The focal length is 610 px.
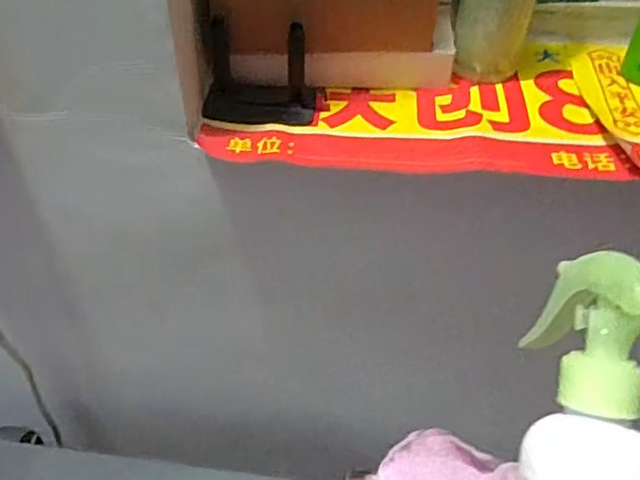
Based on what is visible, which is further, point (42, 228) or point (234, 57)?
point (42, 228)

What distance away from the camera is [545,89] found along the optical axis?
0.502 m

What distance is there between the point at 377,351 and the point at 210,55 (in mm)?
352

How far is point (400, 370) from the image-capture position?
667 mm

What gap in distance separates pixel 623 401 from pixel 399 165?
0.797ft

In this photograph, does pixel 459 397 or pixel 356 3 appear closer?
pixel 356 3

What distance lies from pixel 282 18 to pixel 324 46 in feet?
0.129

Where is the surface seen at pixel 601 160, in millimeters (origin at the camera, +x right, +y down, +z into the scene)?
(195, -56, 441)

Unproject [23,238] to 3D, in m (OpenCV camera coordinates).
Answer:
(-0.273, -0.002, 0.550)

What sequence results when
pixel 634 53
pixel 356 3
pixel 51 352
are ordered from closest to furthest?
pixel 356 3, pixel 634 53, pixel 51 352

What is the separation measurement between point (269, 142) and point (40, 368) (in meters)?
0.425

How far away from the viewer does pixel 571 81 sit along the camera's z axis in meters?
0.509

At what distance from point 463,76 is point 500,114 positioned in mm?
52

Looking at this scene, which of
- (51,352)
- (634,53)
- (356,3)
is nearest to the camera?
(356,3)

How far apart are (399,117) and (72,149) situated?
0.264 metres

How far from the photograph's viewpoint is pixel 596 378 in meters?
0.262

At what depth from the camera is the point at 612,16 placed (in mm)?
532

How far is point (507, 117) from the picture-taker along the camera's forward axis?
47.6cm

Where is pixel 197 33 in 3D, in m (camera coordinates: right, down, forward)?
(-0.092, -0.155, 0.453)

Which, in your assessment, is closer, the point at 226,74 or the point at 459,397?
the point at 226,74

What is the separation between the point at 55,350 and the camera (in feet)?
2.199

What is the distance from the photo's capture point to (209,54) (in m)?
0.464

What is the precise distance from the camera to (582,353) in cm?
26.6
